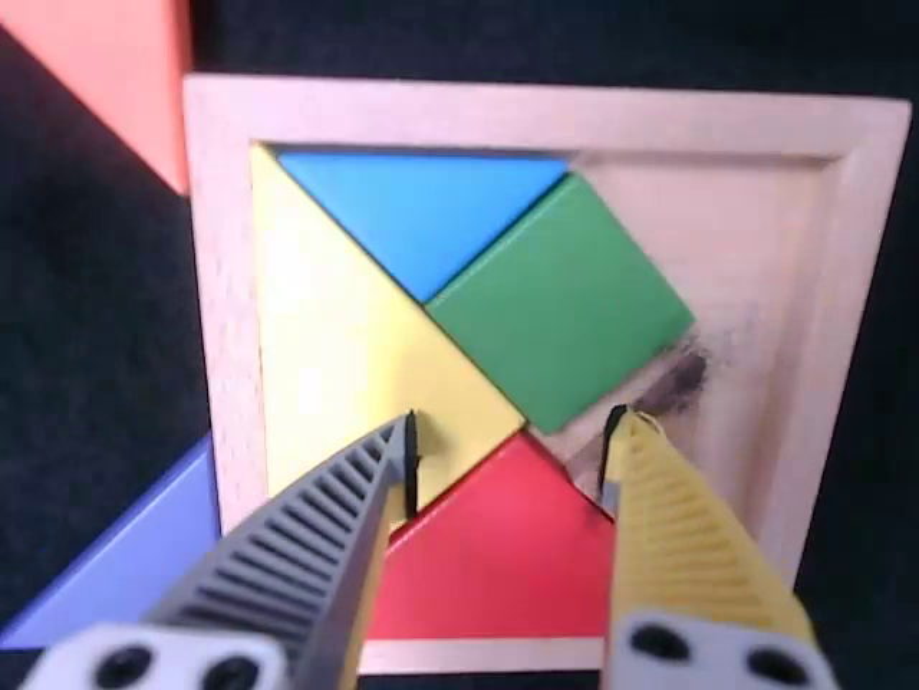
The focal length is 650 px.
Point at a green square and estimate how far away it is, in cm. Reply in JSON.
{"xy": [563, 308], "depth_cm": 11.7}
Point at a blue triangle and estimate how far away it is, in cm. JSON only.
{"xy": [425, 214], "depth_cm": 11.2}
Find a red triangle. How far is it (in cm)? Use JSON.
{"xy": [509, 559], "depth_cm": 13.8}
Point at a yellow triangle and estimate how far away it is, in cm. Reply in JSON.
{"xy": [355, 355], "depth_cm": 12.0}
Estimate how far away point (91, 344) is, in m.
0.123
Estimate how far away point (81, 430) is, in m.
0.128
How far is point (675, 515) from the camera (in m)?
0.097
